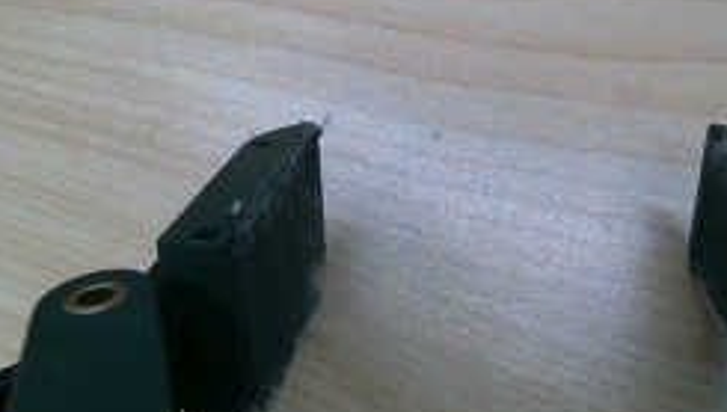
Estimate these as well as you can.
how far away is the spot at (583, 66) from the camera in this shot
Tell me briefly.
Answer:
From the lens, the spot at (583, 66) is about 4.6 inches away.
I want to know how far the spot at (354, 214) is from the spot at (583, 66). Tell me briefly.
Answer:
The real-world distance between the spot at (354, 214) and the spot at (583, 66) is approximately 2.0 inches.
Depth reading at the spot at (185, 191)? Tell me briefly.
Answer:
The spot at (185, 191) appears at a camera distance of 4.6 inches.
